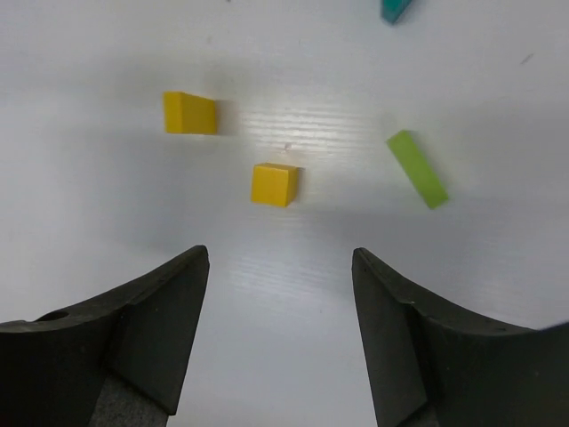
### Moving the lime-green bar only sideways to close the gap with the narrow yellow block seen at (188,113), does it go left or right?
left

### Seen by the camera, which item is not farther right, the narrow yellow block seen at (188,113) or the lime-green bar?
the narrow yellow block

### If a scanner read this picture from top to bottom, which of the narrow yellow block seen at (188,113) or the lime-green bar would get scanned last?
the lime-green bar

